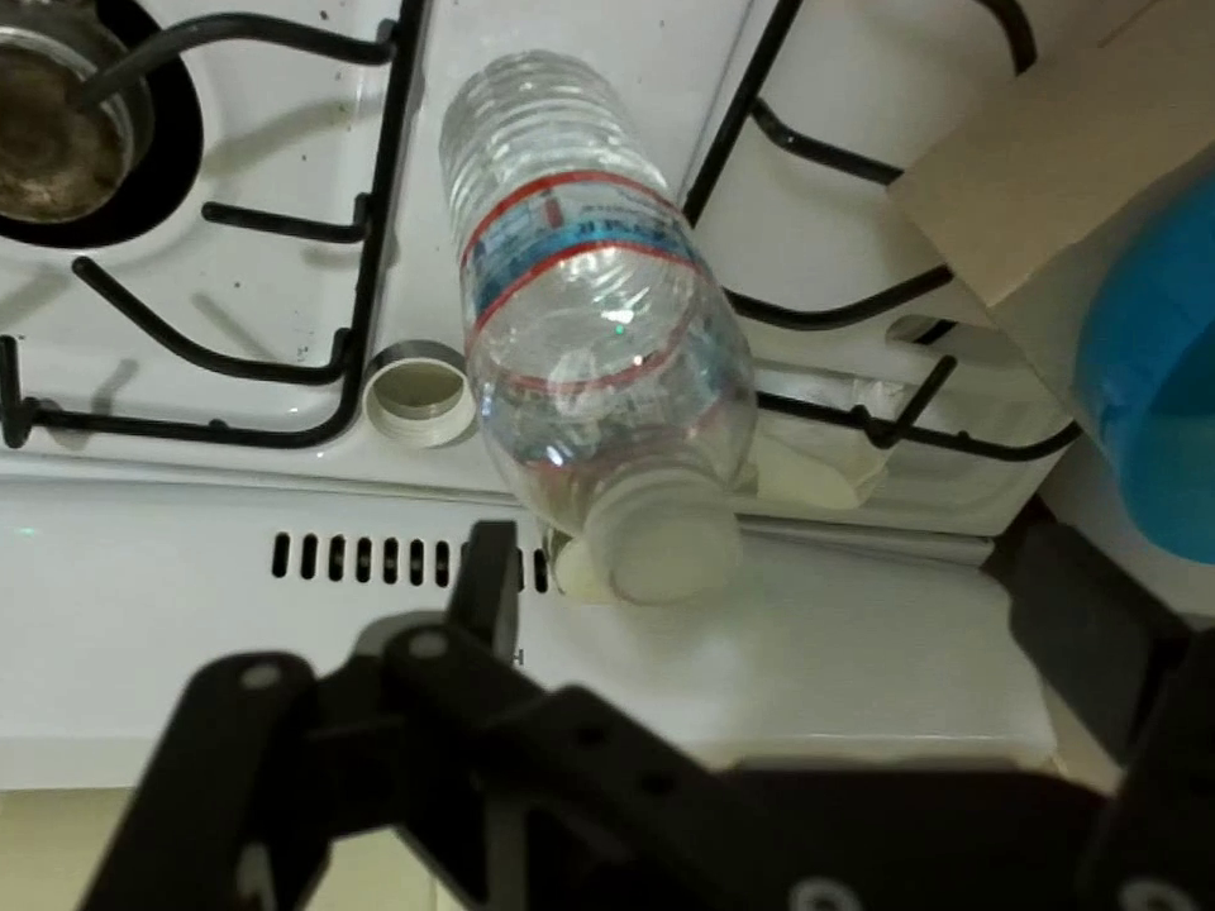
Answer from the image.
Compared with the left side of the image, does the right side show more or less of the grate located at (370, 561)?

less

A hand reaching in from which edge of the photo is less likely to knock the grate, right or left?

right

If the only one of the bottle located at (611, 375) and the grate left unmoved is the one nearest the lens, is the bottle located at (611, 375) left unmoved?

yes

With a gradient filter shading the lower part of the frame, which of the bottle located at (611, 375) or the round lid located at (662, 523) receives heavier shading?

the round lid

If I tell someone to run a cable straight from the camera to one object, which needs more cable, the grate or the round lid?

the grate

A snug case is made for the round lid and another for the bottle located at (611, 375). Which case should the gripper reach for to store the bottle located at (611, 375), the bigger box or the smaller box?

the bigger box

